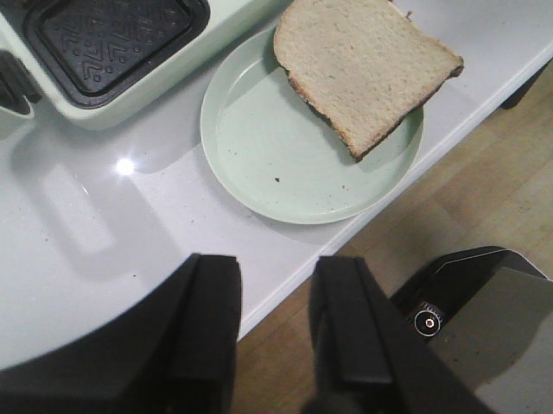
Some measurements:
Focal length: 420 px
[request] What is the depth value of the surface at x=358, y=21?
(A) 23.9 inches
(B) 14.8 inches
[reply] (B)
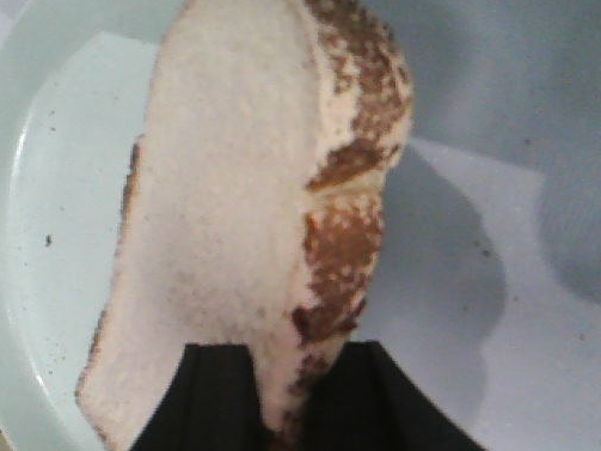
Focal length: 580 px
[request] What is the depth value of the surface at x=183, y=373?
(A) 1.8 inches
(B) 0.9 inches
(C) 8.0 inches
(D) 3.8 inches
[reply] (D)
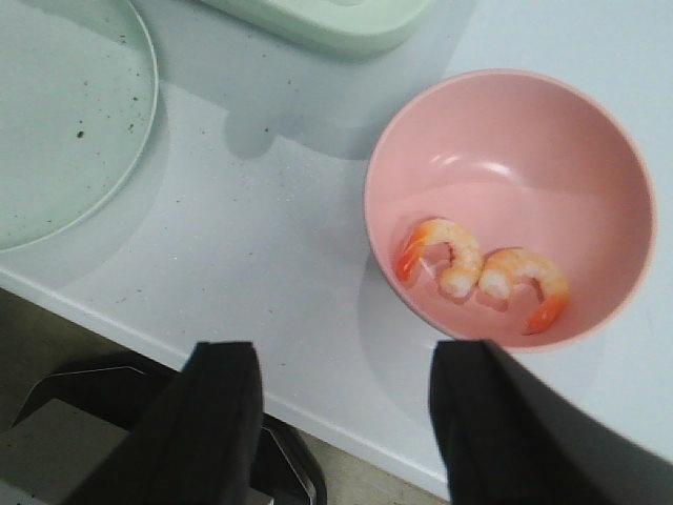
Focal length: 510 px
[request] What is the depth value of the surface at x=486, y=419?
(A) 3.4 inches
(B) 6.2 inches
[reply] (A)
